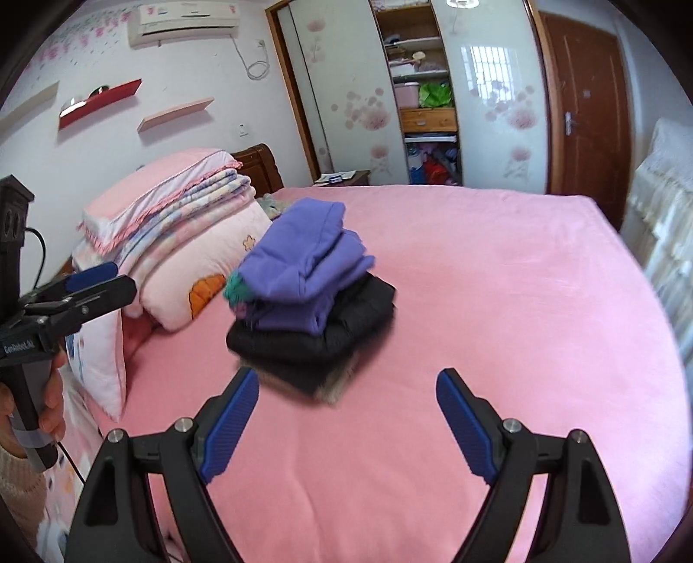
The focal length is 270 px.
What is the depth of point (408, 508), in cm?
30.9
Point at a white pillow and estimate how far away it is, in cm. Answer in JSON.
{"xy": [174, 294], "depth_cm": 73.5}
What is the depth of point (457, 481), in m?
0.323
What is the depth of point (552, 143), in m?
1.267
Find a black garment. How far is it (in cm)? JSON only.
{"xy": [364, 307], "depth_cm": 50.7}
